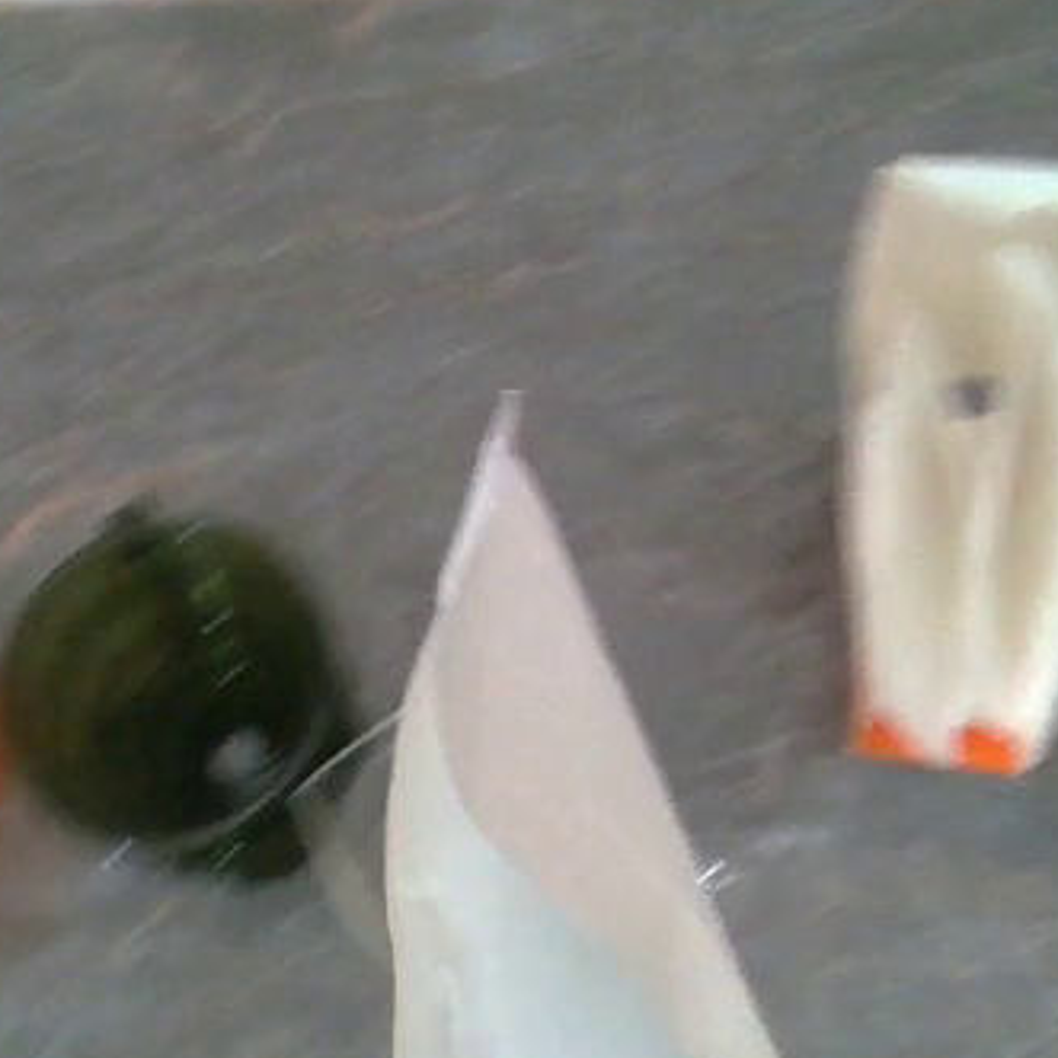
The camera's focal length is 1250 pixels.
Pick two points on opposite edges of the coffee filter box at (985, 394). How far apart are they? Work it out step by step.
Actual span ≈ 17.9 cm
Edges: (977, 771), (991, 160)
Span in the image = √((991 − 977)² + (771 − 160)²) = 611 px
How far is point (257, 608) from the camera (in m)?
0.388
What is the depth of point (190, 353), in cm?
50.9
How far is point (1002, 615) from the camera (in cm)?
33.9
